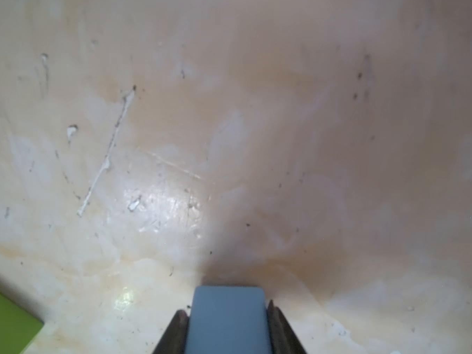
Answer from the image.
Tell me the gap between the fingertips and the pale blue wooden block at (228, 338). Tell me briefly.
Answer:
I estimate 1.6 centimetres.
